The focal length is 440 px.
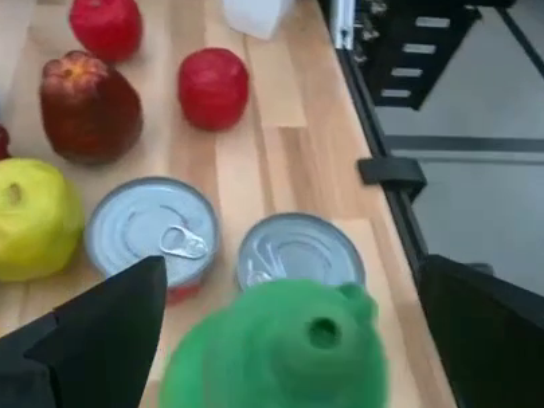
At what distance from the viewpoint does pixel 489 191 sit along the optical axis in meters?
1.603

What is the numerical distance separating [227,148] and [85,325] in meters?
0.320

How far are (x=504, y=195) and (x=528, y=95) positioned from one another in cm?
67.2

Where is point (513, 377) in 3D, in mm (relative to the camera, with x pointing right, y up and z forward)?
(42, -30, 76)

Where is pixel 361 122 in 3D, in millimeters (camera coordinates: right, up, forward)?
(88, 80, 431)

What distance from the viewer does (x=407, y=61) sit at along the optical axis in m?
0.654

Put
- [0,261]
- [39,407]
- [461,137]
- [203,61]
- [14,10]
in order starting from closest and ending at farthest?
[39,407] < [0,261] < [203,61] < [14,10] < [461,137]

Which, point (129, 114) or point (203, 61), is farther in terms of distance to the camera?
point (203, 61)

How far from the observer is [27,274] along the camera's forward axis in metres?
0.257

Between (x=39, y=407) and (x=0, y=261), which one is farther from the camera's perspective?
(x=0, y=261)

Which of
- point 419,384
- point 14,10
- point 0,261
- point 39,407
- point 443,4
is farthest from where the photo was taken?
point 443,4

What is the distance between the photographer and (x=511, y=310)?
7.6cm

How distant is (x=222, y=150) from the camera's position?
1.238 feet

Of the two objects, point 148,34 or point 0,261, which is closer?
point 0,261

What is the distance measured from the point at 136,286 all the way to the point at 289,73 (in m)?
0.400

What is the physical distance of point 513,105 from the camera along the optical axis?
1925mm

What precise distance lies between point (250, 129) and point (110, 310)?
0.336 metres

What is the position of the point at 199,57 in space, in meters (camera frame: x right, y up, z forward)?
(-0.061, 0.122, 0.358)

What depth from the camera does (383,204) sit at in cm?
37.5

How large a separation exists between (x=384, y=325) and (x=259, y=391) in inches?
9.13

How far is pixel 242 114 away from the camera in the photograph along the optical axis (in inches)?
15.14

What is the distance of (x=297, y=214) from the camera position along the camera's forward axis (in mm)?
312

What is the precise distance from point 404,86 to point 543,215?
118.9 cm
